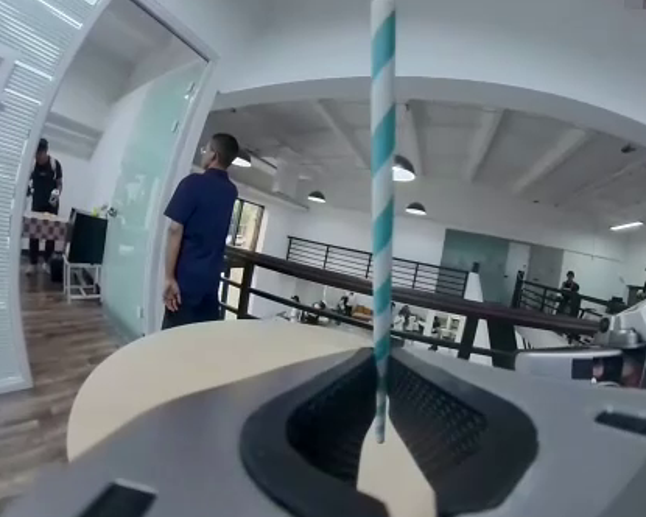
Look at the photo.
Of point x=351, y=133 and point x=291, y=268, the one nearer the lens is point x=291, y=268.
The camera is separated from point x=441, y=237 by six hundred twenty centimetres.
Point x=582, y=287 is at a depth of four hundred twenty-nine centimetres.
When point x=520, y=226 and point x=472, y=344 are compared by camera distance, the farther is point x=520, y=226.
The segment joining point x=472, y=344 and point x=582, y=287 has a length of seven hundred sixty-three centimetres.
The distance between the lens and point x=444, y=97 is one hundred seven centimetres.
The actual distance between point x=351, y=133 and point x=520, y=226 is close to five hundred thirty-six centimetres.
